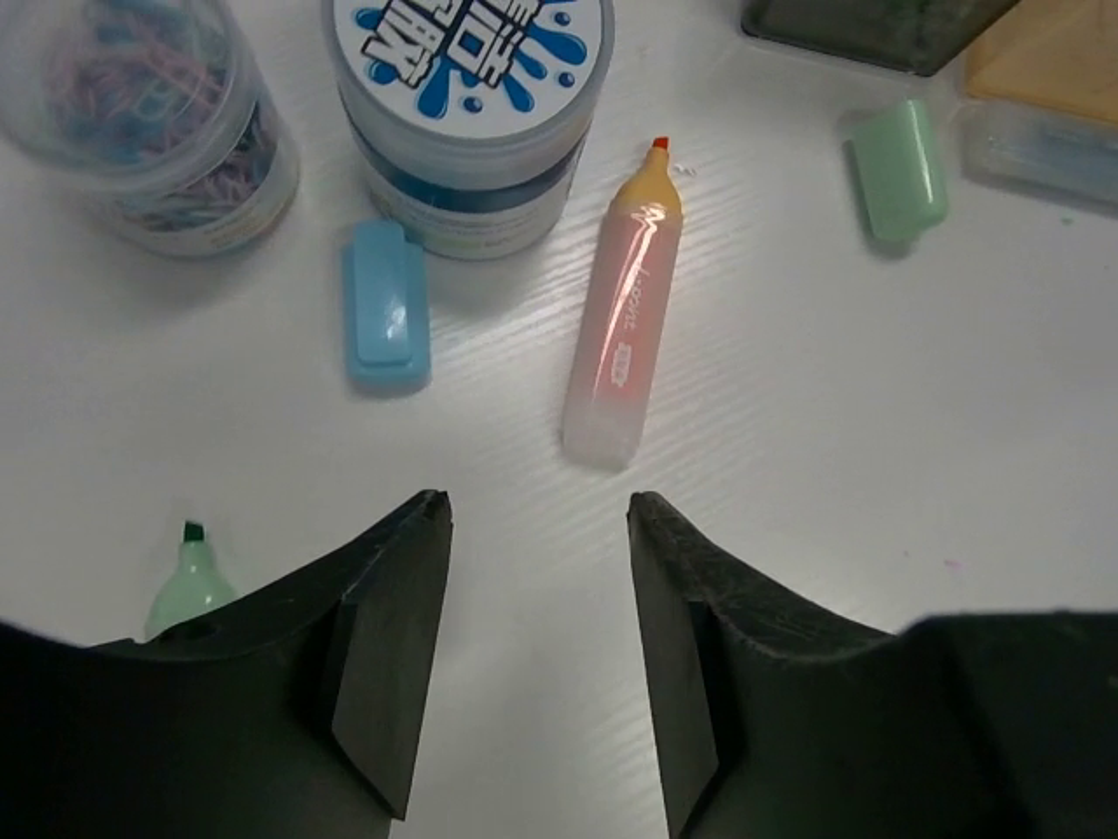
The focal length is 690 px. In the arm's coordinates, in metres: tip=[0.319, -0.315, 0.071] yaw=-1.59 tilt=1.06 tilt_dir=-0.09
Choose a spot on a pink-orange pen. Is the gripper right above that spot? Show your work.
Pink-orange pen: pixel (634, 263)
Where the gripper would land: (520, 514)
Offset right in the image ≈ 0.033 m
Offset up in the image ≈ 0.074 m
Image right, in the arm's axes = (cos(yaw), sin(yaw)) = (cos(-1.59), sin(-1.59)) = (-0.019, -1.000)
Image up, in the arm's axes = (-sin(yaw), cos(yaw)) = (1.000, -0.019)
Move = offset right × image right + offset up × image up = 0.033 × (-0.019, -1.000) + 0.074 × (1.000, -0.019) = (0.073, -0.034) m
Target = tip + move = (0.319, -0.315) + (0.073, -0.034) = (0.392, -0.349) m
Distance to move = √(0.073² + (-0.034)²) = 0.081 m
Lined up (within 0.02 m)? 0.081 ≥ 0.02, so no
